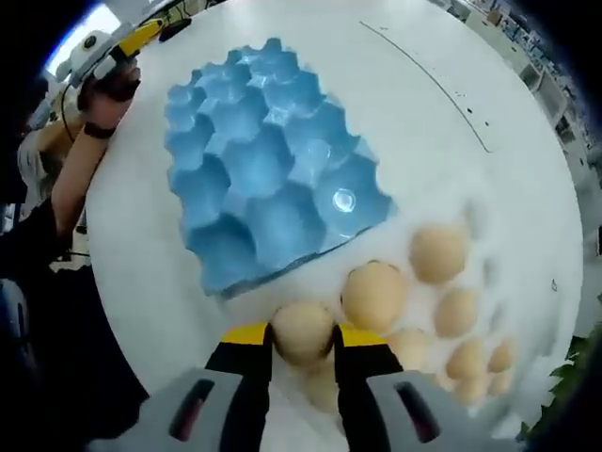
the point at (230, 237) vs the point at (439, 97) farther ... the point at (439, 97)
the point at (452, 129) vs the point at (211, 225) farther ... the point at (452, 129)
the point at (298, 109) vs the point at (463, 306) farther ... the point at (298, 109)
